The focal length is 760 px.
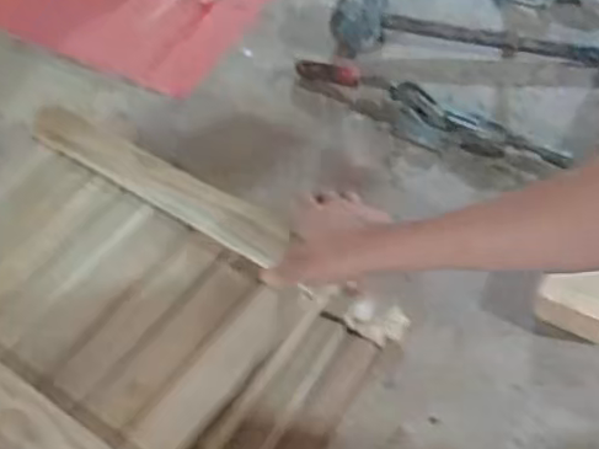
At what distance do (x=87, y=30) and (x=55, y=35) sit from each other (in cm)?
4.6

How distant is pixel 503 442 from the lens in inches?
28.01

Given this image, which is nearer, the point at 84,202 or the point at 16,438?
the point at 16,438

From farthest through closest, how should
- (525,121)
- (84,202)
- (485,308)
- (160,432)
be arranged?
(525,121) → (84,202) → (485,308) → (160,432)

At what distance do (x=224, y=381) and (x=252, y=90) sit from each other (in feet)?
1.691

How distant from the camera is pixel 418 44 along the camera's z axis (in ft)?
3.489

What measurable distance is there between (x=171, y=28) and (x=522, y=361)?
774 mm

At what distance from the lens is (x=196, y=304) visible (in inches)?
29.28

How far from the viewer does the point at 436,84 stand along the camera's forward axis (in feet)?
3.333

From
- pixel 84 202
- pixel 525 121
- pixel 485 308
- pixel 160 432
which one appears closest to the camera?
pixel 160 432

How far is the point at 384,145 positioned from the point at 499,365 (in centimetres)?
33.9

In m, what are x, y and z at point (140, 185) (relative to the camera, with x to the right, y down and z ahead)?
(-0.167, -0.041, 0.869)

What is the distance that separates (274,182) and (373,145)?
137mm

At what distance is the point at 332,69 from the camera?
1049 millimetres

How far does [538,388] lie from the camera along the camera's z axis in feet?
2.409

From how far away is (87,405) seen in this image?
2.343 ft

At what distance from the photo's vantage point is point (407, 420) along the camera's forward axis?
0.745m

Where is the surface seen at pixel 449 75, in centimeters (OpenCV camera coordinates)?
(20.6, -20.2, 102.8)

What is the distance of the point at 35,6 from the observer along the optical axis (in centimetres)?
123.4

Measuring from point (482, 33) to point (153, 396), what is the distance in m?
0.653

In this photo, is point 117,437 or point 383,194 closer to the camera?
point 117,437

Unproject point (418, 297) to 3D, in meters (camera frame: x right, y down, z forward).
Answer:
(0.128, 0.077, 0.795)
